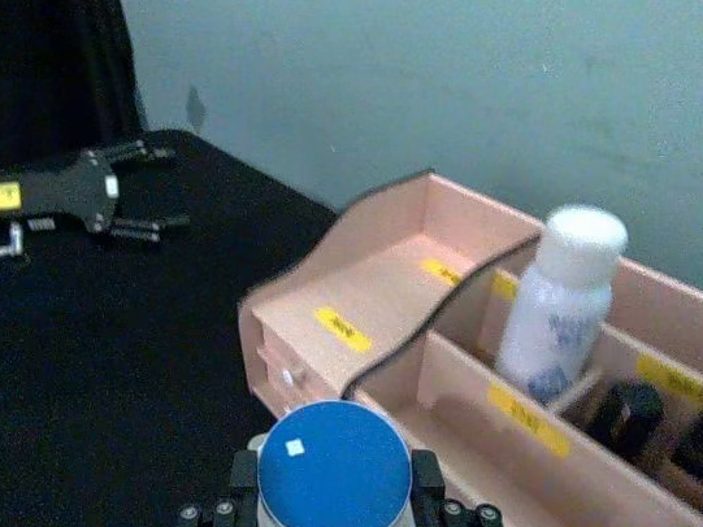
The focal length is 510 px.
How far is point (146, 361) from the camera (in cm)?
44.3
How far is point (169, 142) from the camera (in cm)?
84.3
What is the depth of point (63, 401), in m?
0.409
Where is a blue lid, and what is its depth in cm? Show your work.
Position in the image: (333, 473)
Endpoints: (257, 473), (409, 473)
Apparent size = 409 - 257 = 152 px
Real size ~ 4.5 cm
Distance from the camera = focal length * real size / apparent size = 510 * 4.5 / 152 = 15.1 cm
